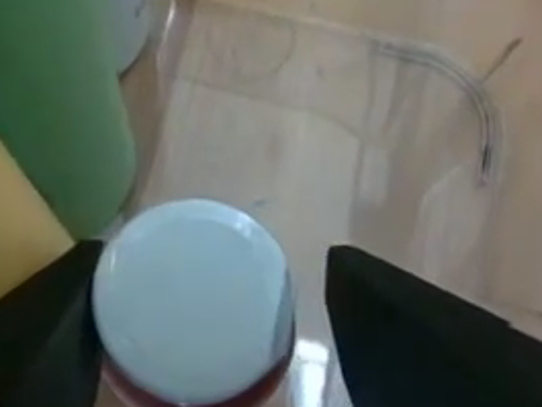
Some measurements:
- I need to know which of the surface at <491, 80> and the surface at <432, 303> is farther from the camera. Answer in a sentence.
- The surface at <491, 80> sits farther back.
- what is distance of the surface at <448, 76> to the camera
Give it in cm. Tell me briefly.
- Roughly 22.2cm.
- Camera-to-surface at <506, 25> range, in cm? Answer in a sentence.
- I'd say 23.0cm.
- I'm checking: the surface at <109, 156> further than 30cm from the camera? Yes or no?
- no
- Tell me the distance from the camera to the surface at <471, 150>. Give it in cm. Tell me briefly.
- About 21.5cm from the camera.
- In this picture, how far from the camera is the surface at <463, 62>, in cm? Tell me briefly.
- Somewhere near 22.4cm.
